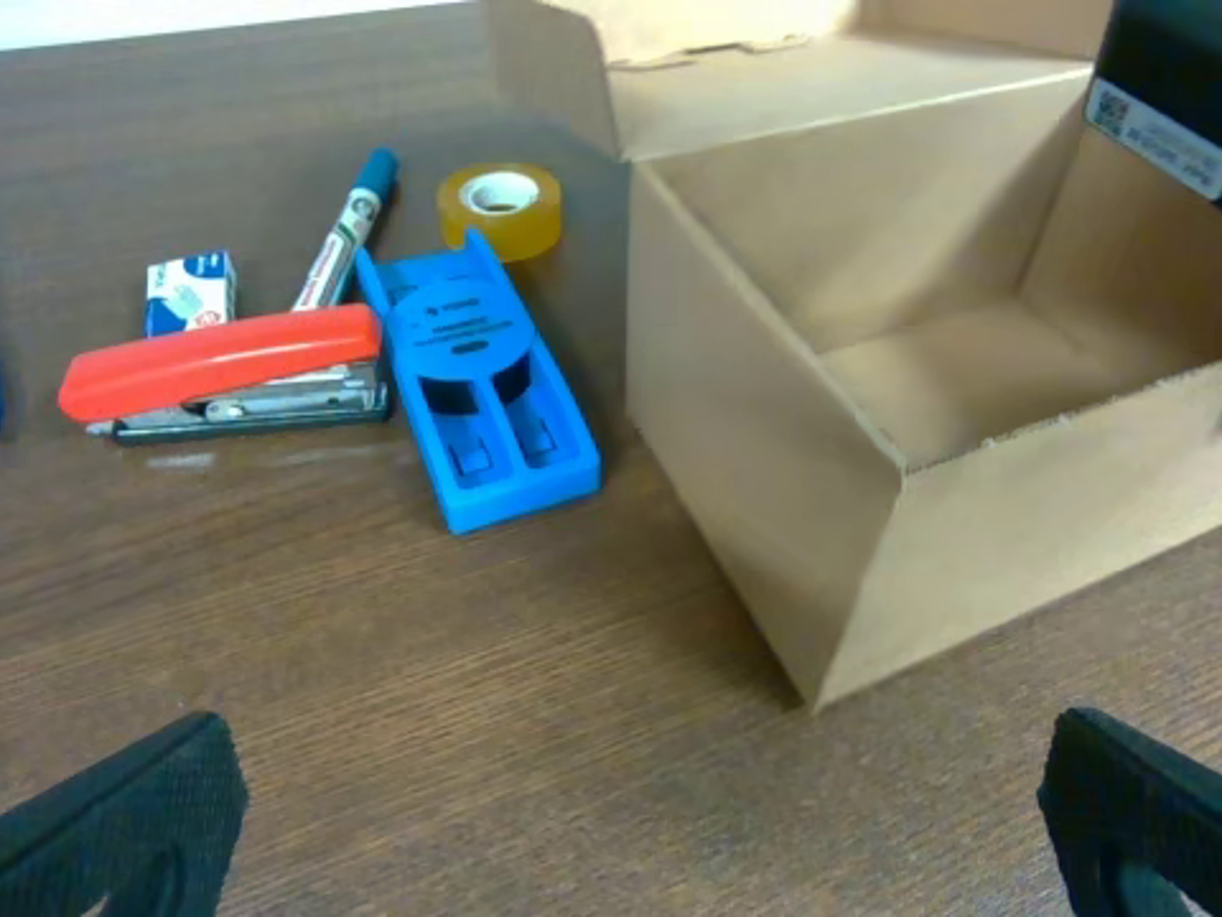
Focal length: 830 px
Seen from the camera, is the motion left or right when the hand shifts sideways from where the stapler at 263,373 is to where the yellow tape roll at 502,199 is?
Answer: right
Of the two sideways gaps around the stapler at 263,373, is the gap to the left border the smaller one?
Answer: yes
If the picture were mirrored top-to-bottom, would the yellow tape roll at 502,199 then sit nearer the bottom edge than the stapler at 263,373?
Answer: yes
